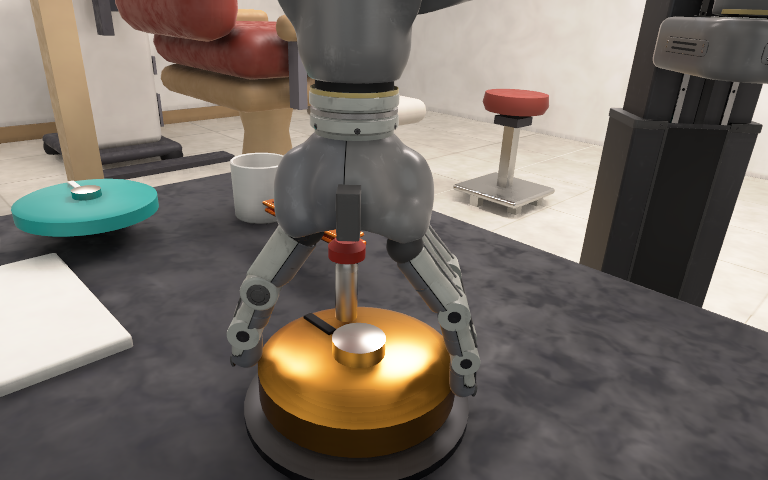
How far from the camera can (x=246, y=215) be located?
81.1cm

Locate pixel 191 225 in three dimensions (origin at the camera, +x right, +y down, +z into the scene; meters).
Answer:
(-0.292, -0.022, 0.803)

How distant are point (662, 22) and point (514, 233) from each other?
2025 millimetres

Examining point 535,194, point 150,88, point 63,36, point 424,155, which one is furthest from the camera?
point 424,155

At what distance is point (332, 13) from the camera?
300 millimetres

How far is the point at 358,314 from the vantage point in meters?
0.491

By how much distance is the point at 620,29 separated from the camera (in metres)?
4.474

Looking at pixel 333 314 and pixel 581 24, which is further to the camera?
pixel 581 24

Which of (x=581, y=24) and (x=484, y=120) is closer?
(x=581, y=24)

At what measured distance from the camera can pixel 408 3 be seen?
0.995 feet

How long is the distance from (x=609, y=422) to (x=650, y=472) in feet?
0.175

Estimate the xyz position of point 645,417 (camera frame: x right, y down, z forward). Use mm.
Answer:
(224, 152, 454)

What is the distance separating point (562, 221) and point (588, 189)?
729mm

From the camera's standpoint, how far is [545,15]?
4.907 metres

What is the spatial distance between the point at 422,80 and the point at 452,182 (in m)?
2.898

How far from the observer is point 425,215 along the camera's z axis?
350 millimetres

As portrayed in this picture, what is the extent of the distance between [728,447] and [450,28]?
5.818 metres

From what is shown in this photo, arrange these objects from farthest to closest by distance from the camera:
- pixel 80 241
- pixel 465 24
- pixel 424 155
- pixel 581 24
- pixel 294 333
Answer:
pixel 465 24 > pixel 581 24 > pixel 424 155 > pixel 80 241 > pixel 294 333

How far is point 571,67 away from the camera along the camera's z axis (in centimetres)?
485.7

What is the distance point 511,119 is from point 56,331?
2.841m

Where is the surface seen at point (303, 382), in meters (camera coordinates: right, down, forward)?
(-0.061, 0.108, 0.400)

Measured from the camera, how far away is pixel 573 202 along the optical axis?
3.352 metres

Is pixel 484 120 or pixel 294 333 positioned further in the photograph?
pixel 484 120
